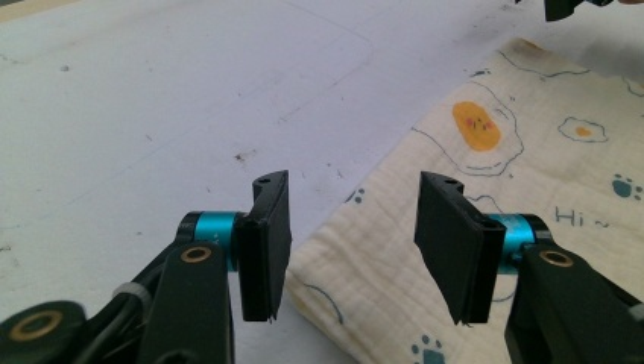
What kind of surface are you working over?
A flat, whitish surface with dark marks
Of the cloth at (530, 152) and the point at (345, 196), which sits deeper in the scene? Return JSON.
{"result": "cloth at (530, 152)"}
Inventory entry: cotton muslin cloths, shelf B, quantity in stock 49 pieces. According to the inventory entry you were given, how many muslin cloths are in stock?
The entry lists 49 pieces in stock.
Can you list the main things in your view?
Black gripper jaws, a patterned cloth, a whitish surface
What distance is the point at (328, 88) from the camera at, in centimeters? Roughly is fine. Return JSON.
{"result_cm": 24}
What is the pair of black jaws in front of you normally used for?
Gripping and picking up objects
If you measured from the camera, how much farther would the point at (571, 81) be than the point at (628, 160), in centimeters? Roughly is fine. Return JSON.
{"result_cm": 6}
